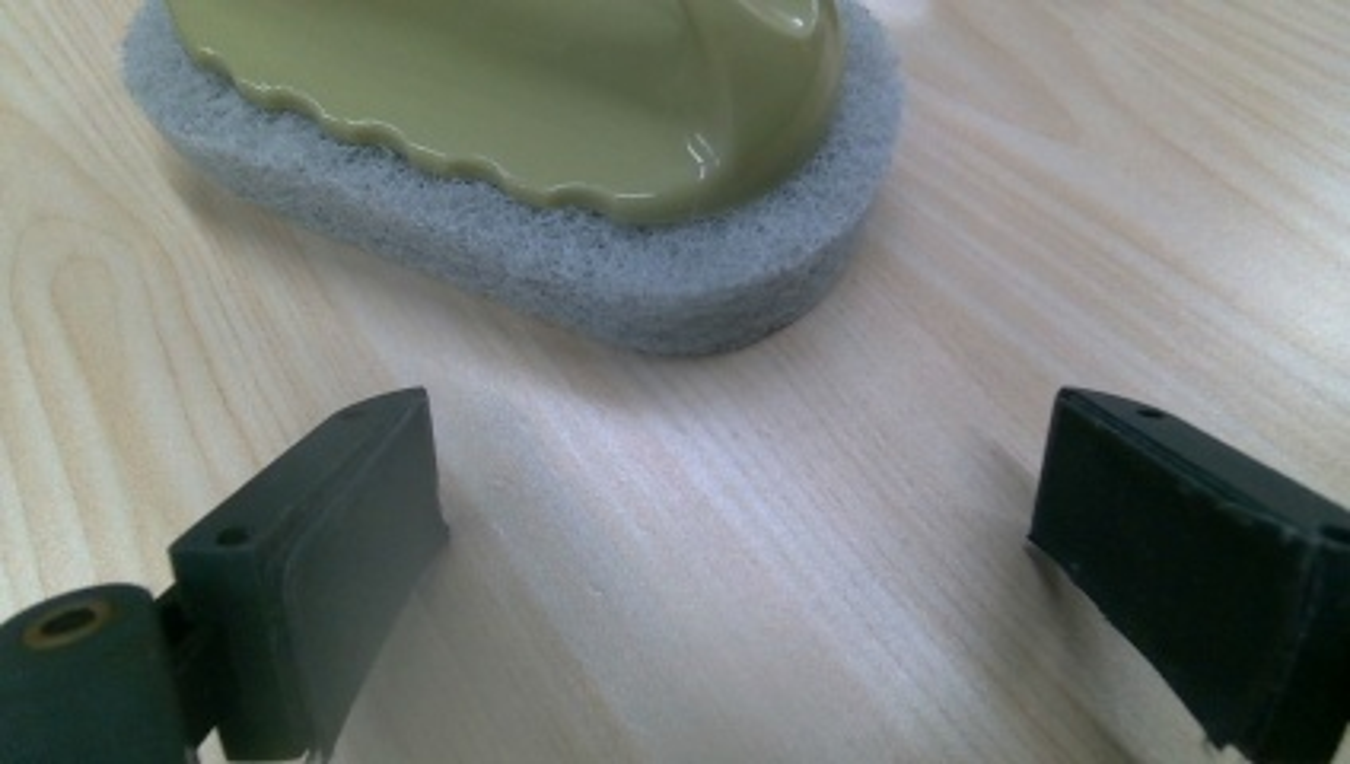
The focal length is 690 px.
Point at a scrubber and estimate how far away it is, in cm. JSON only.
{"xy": [682, 272], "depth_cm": 9.6}
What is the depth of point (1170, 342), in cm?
11.5
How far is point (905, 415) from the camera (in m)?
0.108
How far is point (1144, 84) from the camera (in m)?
0.144
